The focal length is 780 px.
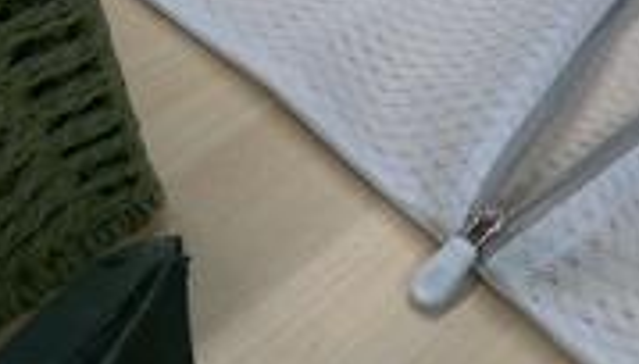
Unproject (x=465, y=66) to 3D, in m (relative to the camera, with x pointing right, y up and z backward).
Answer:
(0.045, 0.035, -0.236)

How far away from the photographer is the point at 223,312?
0.190m

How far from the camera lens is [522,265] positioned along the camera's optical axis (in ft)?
0.625

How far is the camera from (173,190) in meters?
0.211

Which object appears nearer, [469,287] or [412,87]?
[469,287]

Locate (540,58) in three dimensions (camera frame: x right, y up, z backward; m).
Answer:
(0.069, 0.038, -0.238)

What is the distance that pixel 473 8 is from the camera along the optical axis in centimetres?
25.1

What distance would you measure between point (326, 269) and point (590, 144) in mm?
86

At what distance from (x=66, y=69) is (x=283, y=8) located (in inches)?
4.15

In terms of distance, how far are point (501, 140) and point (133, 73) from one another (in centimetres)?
10.8

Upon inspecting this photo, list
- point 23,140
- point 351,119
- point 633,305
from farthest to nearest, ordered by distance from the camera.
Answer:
1. point 351,119
2. point 633,305
3. point 23,140

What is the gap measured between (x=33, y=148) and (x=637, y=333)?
0.144 meters

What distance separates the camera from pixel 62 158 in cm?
16.9

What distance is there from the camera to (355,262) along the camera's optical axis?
199mm

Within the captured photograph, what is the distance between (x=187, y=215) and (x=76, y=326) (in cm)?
12.9

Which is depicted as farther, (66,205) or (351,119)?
(351,119)

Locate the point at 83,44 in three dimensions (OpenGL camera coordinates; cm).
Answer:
(-4.4, 2.6, -15.4)

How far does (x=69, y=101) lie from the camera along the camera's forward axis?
160 millimetres

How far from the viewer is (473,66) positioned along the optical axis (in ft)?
0.774

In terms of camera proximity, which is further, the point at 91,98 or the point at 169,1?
the point at 169,1

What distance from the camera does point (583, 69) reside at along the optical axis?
0.236 metres

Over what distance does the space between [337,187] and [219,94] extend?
0.152 feet

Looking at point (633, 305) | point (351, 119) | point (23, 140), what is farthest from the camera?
point (351, 119)
